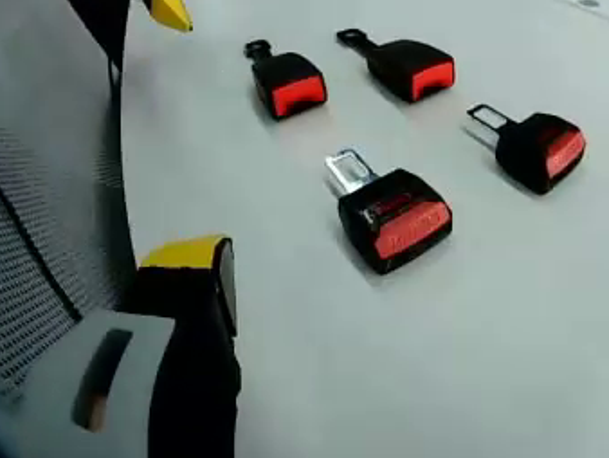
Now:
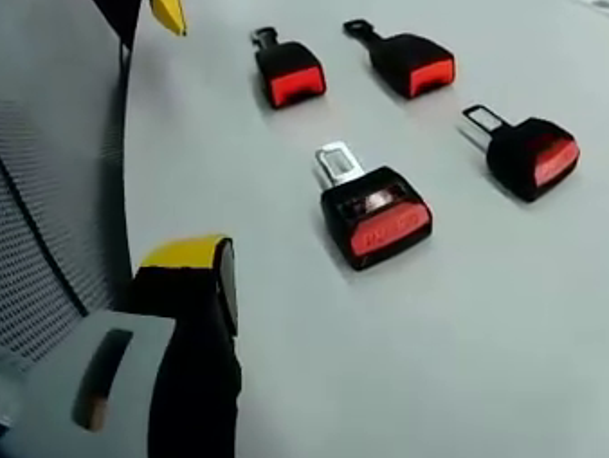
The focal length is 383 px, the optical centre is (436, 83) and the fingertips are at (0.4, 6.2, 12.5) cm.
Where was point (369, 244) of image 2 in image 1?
[394, 246]
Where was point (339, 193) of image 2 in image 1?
[357, 198]
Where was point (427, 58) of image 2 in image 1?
[427, 62]
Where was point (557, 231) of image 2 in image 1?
[570, 224]
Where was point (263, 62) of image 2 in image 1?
[262, 73]
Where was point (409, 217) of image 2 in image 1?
[431, 217]
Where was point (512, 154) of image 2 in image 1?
[521, 149]
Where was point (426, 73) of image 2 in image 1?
[426, 76]
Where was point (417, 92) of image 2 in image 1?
[419, 96]
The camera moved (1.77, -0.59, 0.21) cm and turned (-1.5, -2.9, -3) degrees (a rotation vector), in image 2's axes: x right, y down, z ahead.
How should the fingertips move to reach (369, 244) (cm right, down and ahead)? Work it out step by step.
In image 1: (394, 246)
Lens distortion: significant, but it mostly cancels in the depth
Corrected for the turn = (394, 246) rotated by (1.5, 2.9, 3) degrees = (406, 232)
Shift in x = 406 − 369 = 37 px
Pixels from centre = 406 − 436 = -30 px
Depth = (focal length × move right − pixels from centre × move ahead) ÷ shift = (383 × 1.77 − (-30) × 0.21) ÷ 37 = (677.91 − (-6.3)) ÷ 37 = 684.21 ÷ 37 = 18.5 cm
Right of the camera ≈ -3.5 cm
Down from the camera ≈ 8.3 cm
Offset = (right, down, depth) − fingertips = (-3.5, 8.3, 18.5) − (0.4, 6.2, 12.5) = (-3.9, 2.1, 6.0) cm
Is that point where the fingertips would close? no
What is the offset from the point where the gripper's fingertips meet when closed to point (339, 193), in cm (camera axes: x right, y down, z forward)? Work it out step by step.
In image 1: (357, 198)
Lens distortion: small
Corrected for the turn = (357, 198) rotated by (1.5, 2.9, 3) degrees = (372, 182)
Shift in x = 372 − 339 = 33 px
Pixels from centre = 372 − 436 = -64 px
Depth = (focal length × move right − pixels from centre × move ahead) ÷ shift = (383 × 1.77 − (-64) × 0.21) ÷ 33 = (677.91 − (-13.44)) ÷ 33 = 691.35 ÷ 33 = 20.9 cm
Right of the camera ≈ -5.6 cm
Down from the camera ≈ 6.3 cm
Offset = (right, down, depth) − fingertips = (-5.6, 6.3, 20.9) − (0.4, 6.2, 12.5) = (-6.0, 0.1, 8.4) cm
Is that point where the fingertips would close? no
